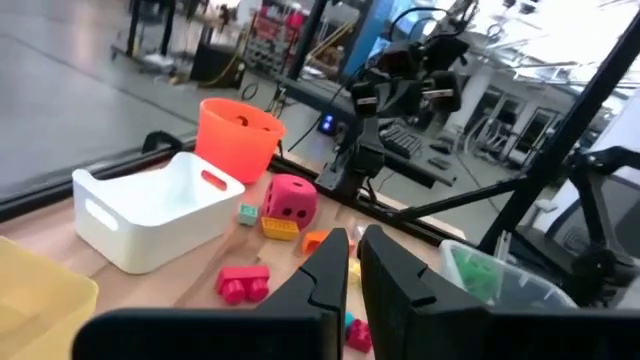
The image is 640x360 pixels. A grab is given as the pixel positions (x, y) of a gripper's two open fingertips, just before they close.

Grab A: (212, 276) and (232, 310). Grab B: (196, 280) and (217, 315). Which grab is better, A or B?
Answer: A

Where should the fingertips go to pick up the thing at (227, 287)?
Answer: [[211, 293], [269, 286]]

